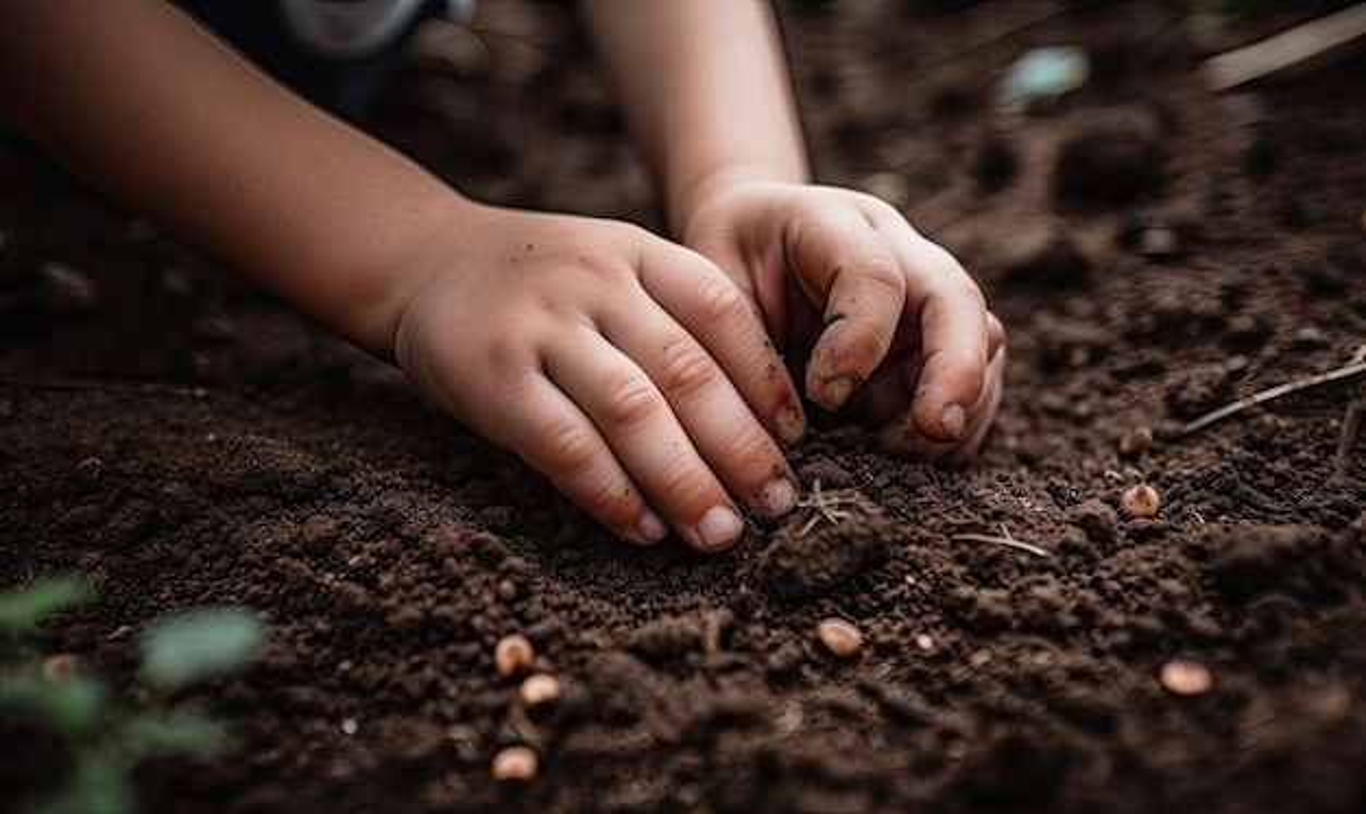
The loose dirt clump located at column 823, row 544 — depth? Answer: approximately 437 mm
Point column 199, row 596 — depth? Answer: approximately 443 mm
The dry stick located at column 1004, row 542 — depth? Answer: approximately 453 mm
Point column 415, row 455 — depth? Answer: approximately 504 mm
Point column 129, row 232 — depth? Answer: approximately 648 mm
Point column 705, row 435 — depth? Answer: approximately 448 mm
